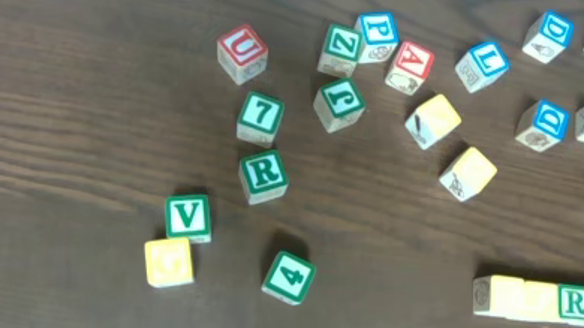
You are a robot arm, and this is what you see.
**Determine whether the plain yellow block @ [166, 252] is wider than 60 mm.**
no

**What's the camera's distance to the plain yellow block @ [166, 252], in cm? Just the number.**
34.2

